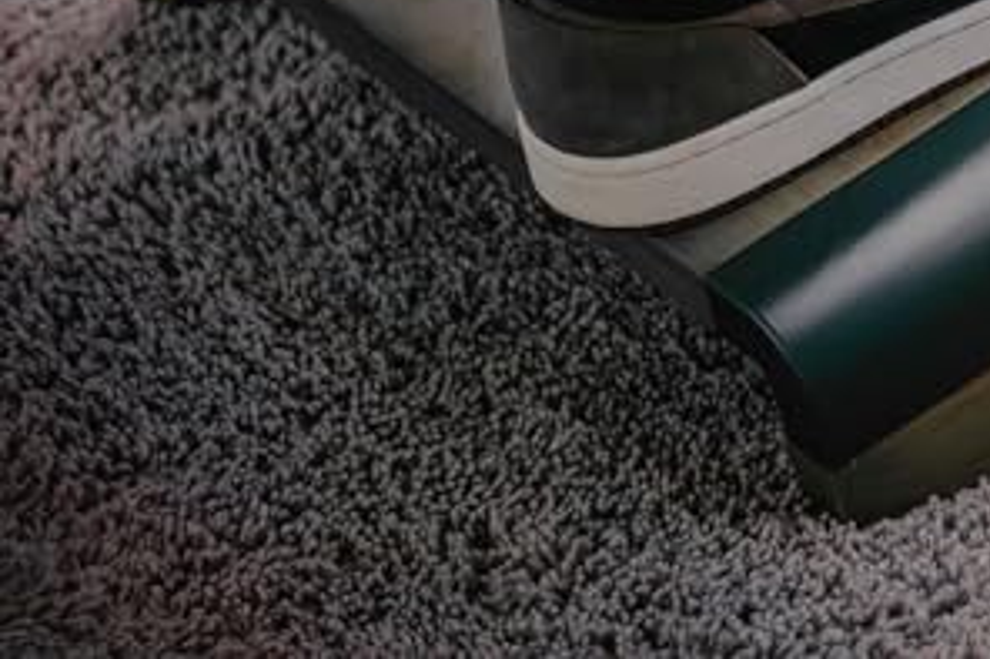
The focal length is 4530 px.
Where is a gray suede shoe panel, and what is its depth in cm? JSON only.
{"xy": [633, 78], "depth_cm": 144.2}
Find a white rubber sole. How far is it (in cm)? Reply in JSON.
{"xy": [914, 51], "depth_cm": 147.8}
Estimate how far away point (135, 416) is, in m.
1.543
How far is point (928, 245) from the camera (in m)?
1.447
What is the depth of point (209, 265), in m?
1.598
